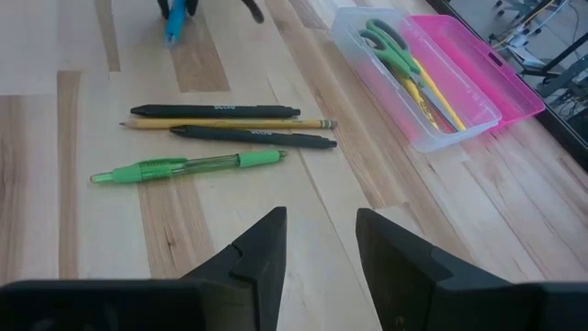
What lateral offset do the fingertips have to make up to be aligned with the green pen at x=162, y=168?
A) right 10.4 cm
B) left 10.4 cm
-> B
Under 25 cm from my fingertips to the black pen at x=188, y=131?
A) No
B) Yes
-> B
Determine if the end effector, advanced 5.2 cm along its pointing direction, would still be short of the yellow pencil at x=135, y=123.
A) No
B) Yes
-> B
